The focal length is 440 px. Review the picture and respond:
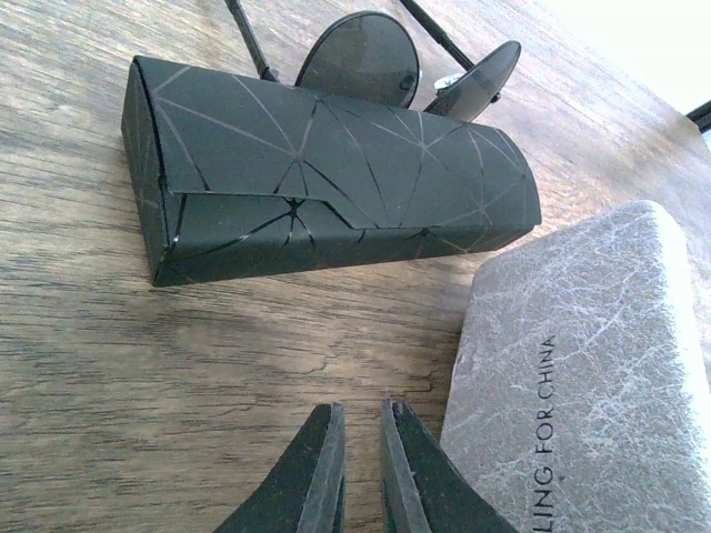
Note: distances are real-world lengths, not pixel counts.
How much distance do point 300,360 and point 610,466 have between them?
0.086 meters

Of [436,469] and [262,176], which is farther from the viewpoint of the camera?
[262,176]

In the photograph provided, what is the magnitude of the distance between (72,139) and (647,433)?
0.159m

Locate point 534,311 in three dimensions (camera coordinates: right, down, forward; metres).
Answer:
(0.048, 0.011, 0.118)

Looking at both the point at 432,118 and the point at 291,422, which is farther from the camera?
the point at 432,118

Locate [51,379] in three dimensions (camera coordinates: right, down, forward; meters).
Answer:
(-0.071, 0.025, 0.099)

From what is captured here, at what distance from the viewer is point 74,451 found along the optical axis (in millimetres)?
96

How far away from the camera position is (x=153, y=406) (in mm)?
109

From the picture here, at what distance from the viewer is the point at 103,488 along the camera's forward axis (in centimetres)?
9.7

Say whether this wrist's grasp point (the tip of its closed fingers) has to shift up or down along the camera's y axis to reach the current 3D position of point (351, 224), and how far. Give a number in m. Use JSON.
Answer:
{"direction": "up", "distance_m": 0.048}

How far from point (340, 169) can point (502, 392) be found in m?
0.076

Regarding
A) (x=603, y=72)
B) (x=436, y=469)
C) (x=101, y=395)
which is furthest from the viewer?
(x=603, y=72)

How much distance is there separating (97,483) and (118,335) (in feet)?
0.112

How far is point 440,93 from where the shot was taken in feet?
0.647

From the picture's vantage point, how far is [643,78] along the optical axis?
24.02 inches

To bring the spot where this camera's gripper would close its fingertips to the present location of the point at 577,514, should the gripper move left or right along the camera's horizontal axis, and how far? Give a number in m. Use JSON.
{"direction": "right", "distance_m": 0.040}

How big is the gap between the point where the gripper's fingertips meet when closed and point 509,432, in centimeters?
3.5

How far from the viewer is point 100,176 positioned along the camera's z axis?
0.408ft

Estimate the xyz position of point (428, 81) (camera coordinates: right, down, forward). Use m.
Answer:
(0.040, -0.110, 0.254)

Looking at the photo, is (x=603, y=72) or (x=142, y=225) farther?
(x=603, y=72)

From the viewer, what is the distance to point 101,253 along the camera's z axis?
116mm

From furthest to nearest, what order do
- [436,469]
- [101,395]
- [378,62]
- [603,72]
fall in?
[603,72] → [378,62] → [101,395] → [436,469]

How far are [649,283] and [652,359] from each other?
2.0 cm

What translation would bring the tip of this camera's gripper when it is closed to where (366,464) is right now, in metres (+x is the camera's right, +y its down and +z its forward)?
(0.001, 0.025, 0.039)

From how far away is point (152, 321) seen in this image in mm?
117

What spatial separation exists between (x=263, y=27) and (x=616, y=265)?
0.172 metres

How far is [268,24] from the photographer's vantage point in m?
0.194
